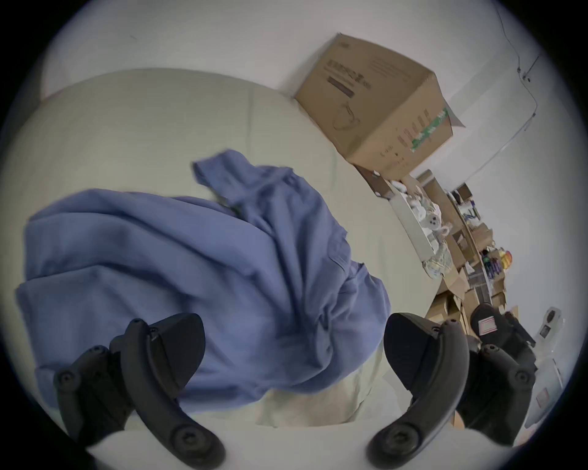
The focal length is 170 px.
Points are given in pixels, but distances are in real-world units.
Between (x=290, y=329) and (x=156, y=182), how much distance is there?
263 mm

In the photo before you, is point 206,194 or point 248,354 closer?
point 248,354

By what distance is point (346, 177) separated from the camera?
0.507 meters

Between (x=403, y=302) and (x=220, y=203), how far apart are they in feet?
1.476

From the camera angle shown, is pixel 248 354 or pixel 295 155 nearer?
pixel 248 354

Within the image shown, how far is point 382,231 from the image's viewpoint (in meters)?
0.461

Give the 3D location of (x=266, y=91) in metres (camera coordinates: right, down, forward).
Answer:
(-0.132, -0.686, 0.634)

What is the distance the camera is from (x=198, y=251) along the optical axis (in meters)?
0.165

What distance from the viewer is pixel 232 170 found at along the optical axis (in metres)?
0.249

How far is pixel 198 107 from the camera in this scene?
0.317 meters

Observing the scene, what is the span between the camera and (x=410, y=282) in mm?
424

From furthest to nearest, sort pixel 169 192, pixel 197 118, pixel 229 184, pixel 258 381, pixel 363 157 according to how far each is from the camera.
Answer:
pixel 363 157, pixel 197 118, pixel 229 184, pixel 169 192, pixel 258 381

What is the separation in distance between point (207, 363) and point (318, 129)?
788 mm

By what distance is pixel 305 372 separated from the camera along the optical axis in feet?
0.495

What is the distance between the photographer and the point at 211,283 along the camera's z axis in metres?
0.157

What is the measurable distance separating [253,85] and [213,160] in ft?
2.314

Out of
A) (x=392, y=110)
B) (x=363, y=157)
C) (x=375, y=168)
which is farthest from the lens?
(x=375, y=168)

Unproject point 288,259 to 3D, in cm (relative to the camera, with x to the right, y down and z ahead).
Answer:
(-0.7, 2.9, 20.9)

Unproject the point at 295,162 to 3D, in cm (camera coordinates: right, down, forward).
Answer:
(0.3, -17.4, 39.0)

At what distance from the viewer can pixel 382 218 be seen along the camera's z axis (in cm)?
50.6

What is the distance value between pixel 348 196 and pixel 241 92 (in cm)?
56.1

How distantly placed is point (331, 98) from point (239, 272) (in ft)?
2.675

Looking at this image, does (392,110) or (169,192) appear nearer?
(169,192)
